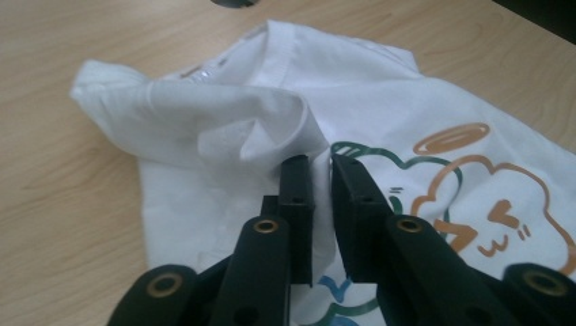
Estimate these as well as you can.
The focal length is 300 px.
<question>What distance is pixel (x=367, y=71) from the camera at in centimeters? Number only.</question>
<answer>18.4</answer>
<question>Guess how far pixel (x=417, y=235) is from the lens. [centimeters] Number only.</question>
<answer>6.8</answer>
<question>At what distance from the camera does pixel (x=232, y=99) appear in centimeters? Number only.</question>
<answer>11.6</answer>
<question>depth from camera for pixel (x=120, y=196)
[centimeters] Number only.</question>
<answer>14.8</answer>
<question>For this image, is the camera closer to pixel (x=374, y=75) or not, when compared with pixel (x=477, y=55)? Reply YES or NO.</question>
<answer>YES</answer>
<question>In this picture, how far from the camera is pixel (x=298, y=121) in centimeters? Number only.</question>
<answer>10.6</answer>
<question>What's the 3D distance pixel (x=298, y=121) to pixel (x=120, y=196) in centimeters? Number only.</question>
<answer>10.3</answer>
